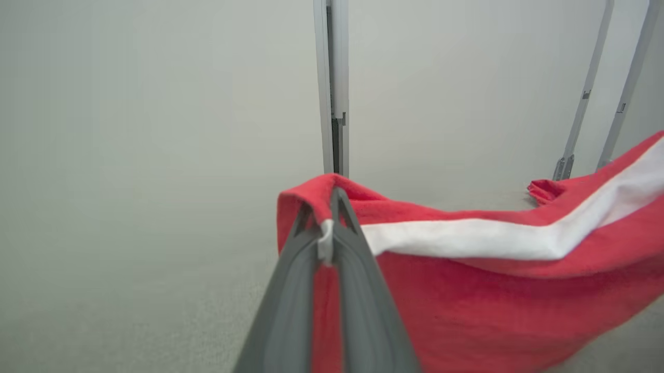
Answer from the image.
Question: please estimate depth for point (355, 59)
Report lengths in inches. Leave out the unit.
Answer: 23.9

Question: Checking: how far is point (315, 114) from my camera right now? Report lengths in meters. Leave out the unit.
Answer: 0.613

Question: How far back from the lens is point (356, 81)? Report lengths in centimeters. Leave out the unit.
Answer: 62.7

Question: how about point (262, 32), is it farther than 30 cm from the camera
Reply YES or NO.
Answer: YES

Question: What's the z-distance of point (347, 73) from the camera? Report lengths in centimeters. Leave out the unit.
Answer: 61.4

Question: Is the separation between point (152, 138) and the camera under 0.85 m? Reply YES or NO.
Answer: YES

